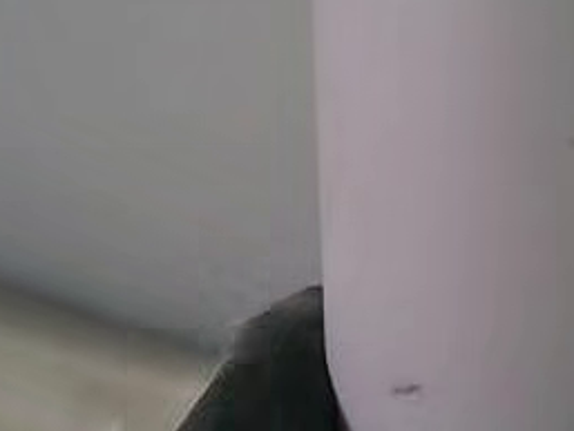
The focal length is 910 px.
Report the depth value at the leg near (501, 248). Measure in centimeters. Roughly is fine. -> 6 centimeters
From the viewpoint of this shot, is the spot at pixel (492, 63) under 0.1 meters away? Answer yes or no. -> Yes
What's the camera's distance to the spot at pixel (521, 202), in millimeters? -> 64 millimeters
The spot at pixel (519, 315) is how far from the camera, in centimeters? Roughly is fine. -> 6 centimeters
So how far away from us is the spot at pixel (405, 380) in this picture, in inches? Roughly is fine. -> 3 inches
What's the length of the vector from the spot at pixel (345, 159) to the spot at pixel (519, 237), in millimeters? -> 16 millimeters
